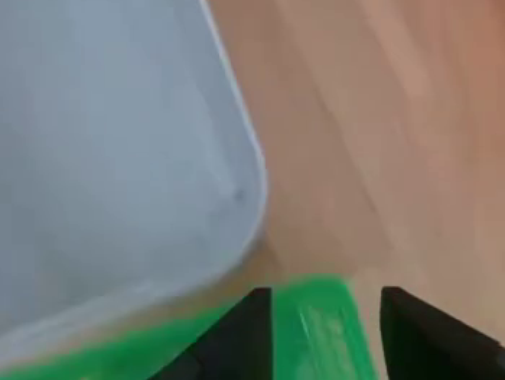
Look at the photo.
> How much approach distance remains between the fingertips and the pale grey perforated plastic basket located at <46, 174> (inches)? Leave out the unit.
3.4
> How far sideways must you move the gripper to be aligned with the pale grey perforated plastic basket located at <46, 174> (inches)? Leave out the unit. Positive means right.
-4.2
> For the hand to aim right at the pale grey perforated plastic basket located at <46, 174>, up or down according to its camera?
up
